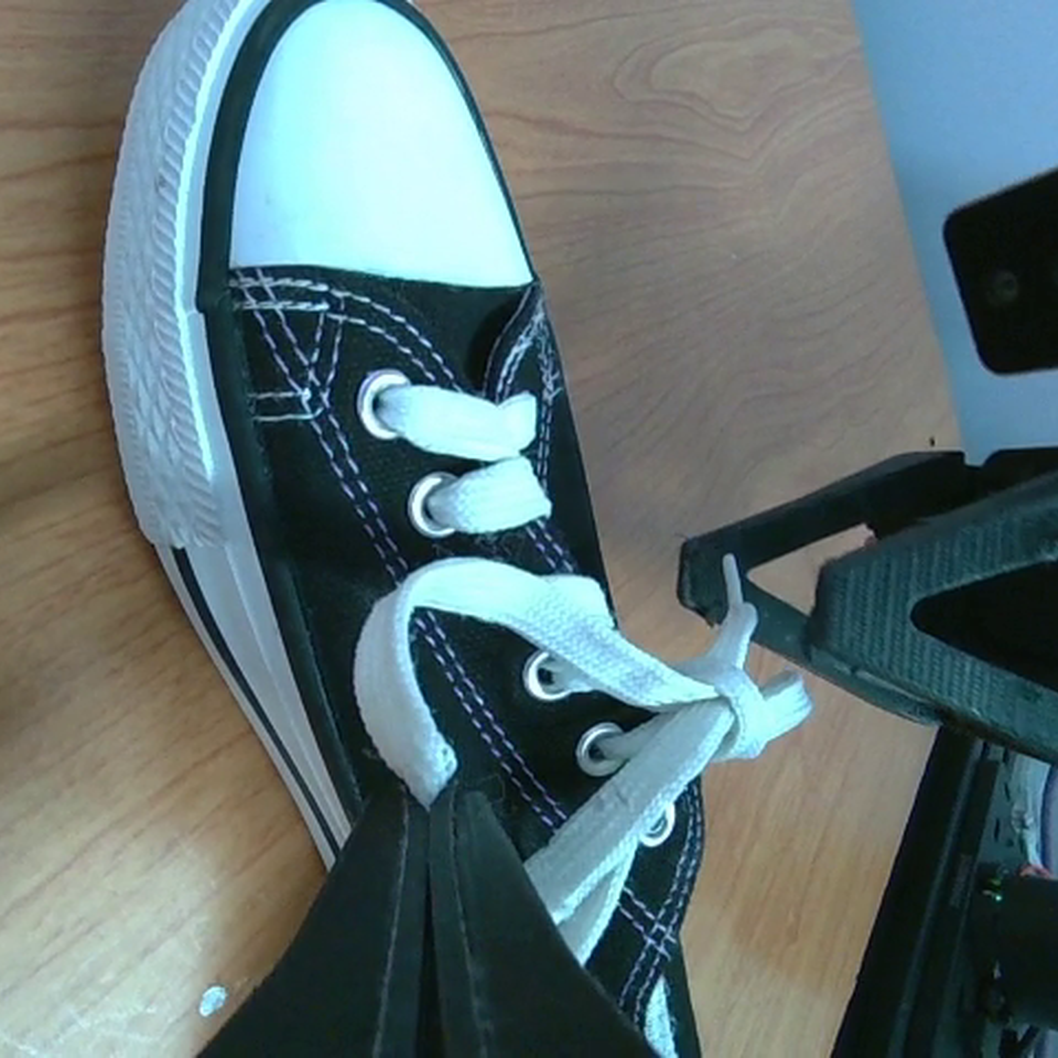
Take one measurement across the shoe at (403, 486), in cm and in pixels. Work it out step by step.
Real size ~ 19.0 cm
Endpoints: (157, 44), (689, 999)
Size in the image = sqrt((689 - 157)**2 + (999 - 44)**2) = 1093 px
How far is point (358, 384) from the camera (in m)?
0.118
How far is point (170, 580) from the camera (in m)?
0.136
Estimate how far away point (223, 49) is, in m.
0.116
